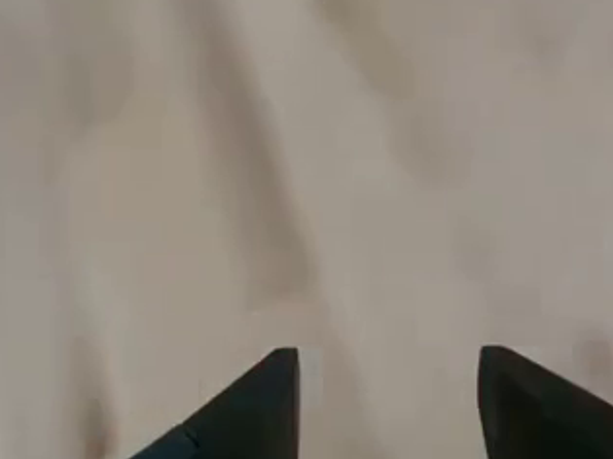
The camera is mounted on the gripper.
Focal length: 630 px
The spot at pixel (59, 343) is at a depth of ten inches.
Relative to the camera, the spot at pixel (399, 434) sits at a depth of eight inches.
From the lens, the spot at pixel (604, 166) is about eight inches away.
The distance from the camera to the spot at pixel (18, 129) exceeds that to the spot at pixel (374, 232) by three inches.
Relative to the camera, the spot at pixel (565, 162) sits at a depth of eight inches.
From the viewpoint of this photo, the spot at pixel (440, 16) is nine inches away.
